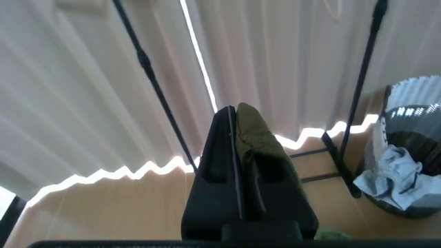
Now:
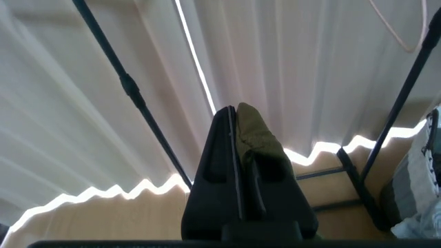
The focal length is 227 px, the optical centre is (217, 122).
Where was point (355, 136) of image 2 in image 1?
[338, 122]
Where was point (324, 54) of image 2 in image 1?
[301, 43]
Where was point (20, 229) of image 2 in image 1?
[36, 205]
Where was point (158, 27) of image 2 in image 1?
[166, 19]
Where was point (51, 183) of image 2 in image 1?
[65, 163]
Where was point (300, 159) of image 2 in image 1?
[290, 143]
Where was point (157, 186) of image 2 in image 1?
[160, 166]
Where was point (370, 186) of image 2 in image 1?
[348, 162]
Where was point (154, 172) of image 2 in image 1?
[158, 153]
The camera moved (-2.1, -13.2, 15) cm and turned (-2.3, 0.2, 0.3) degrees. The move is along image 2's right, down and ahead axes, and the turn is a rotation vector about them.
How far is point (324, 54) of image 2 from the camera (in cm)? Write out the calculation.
Match in image 1: (301, 43)
Lens distortion: small
Without the rotation = (301, 43) rotated by (2.3, -0.2, -0.3) degrees = (301, 32)
Disparity in x = 301 − 324 = -23 px
Pixels from centre = 301 − 217 = 84 px
Depth = (focal length × move right − pixels from centre × move ahead) ÷ disparity = (227 × (-2.1) − 84 × 15) ÷ (-23) = (-476.7 − 1260) ÷ (-23) = -1736.7 ÷ (-23) = 75.5 cm
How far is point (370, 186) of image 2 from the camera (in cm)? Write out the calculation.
Match in image 1: (348, 162)
Lens distortion: small
Without the rotation = (348, 162) rotated by (2.3, -0.2, -0.3) degrees = (346, 152)
Disparity in y = 152 − 186 = -34 px
Pixels from centre = 152 − 122 = 30 px
Depth = (focal length × move down − pixels from centre × move ahead) ÷ disparity = (227 × (-13.2) − 30 × 15) ÷ (-34) = (-2996.4 − 450) ÷ (-34) = -3446.4 ÷ (-34) = 101.4 cm
